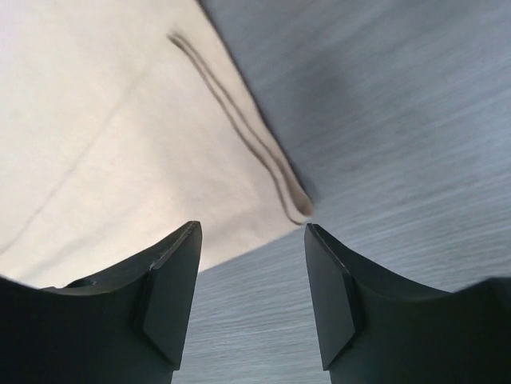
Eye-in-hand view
The sideways correction needed to align the end effector with the tan cloth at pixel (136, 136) is 0.090 m to the left.
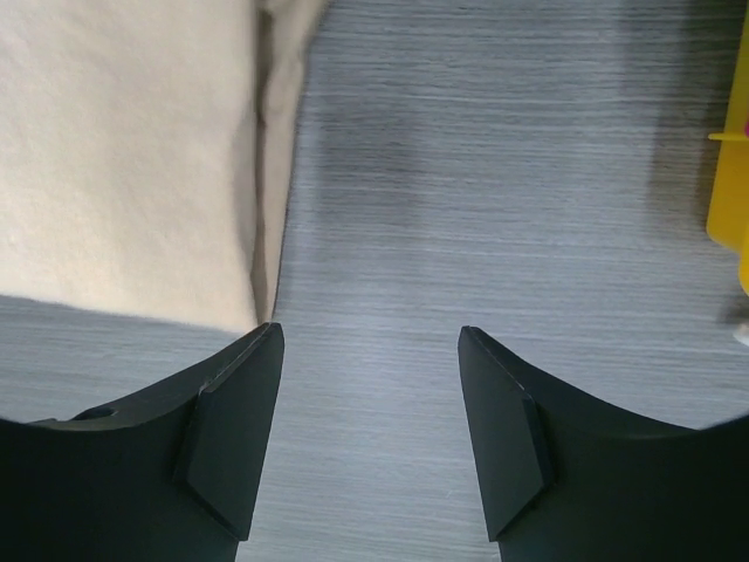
The sideways correction needed to align the end effector with the tan cloth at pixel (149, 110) is 0.110 m to the left.
